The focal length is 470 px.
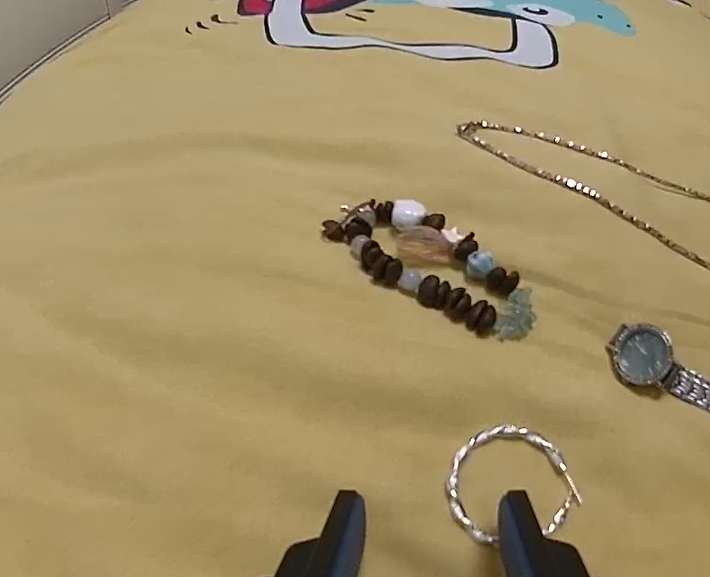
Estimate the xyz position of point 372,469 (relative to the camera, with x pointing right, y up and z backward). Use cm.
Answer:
(0.4, -5.3, -13.0)

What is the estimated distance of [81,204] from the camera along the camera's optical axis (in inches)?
9.02

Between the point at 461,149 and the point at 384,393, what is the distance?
0.134m

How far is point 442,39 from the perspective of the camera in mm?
325

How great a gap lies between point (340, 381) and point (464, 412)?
0.134 ft

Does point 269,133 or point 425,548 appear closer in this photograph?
point 425,548

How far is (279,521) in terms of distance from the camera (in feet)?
0.401

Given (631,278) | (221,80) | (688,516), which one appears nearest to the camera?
(688,516)

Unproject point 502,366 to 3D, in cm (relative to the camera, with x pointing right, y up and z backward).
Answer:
(4.9, -2.5, -14.9)

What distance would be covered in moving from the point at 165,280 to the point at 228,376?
5.7 cm

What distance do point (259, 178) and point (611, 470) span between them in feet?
0.628

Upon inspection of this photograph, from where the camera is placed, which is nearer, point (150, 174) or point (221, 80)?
point (150, 174)

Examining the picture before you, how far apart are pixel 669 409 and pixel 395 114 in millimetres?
197

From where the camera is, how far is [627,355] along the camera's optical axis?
148 millimetres

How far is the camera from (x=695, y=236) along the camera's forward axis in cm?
18.2

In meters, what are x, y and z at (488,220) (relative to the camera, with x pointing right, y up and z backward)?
(0.055, 0.029, -0.189)

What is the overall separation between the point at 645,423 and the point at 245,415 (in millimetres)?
135

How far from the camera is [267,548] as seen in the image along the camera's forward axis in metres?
0.117

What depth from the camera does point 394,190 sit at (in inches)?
7.99

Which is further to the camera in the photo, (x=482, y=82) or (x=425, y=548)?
(x=482, y=82)

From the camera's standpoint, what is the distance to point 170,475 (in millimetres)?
132

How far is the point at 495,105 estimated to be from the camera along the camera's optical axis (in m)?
0.251

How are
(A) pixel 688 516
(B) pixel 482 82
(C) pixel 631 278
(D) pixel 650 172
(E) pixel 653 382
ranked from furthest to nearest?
(B) pixel 482 82
(D) pixel 650 172
(C) pixel 631 278
(E) pixel 653 382
(A) pixel 688 516
